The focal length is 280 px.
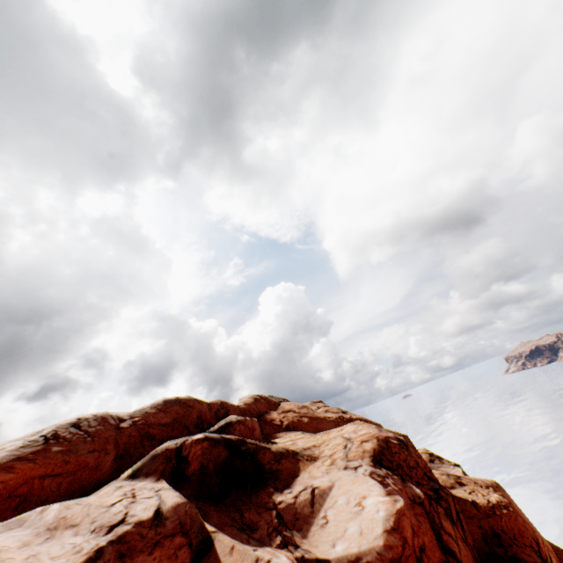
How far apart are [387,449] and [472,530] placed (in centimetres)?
831

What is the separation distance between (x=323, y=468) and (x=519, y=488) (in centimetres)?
6374

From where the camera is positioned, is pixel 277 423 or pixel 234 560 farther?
pixel 277 423

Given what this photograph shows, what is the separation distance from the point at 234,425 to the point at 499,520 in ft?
69.4

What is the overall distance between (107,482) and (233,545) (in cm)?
1051

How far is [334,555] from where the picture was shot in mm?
12844

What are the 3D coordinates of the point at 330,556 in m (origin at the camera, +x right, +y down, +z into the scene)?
(2.24, 12.60, 12.90)

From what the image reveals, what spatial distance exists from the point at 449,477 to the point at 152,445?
1074 inches

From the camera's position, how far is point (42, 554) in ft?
34.8

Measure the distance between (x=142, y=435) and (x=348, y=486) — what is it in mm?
15738

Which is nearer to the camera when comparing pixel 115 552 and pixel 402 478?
pixel 115 552

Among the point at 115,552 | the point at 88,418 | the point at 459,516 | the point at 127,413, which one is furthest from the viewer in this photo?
the point at 127,413

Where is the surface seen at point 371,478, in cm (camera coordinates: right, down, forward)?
(536, 1168, 1672)

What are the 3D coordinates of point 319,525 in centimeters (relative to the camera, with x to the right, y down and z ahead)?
(202, 1287, 1484)

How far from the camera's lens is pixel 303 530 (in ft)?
48.8

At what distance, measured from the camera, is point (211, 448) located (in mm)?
18891

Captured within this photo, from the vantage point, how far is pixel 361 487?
16.0 meters

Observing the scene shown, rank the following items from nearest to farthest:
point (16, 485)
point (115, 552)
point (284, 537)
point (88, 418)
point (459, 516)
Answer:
point (115, 552)
point (284, 537)
point (16, 485)
point (459, 516)
point (88, 418)

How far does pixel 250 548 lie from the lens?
12484 millimetres

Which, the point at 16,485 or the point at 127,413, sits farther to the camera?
the point at 127,413

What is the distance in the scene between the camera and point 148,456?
18500mm

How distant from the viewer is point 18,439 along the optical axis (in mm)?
19609

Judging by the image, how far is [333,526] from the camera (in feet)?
47.2
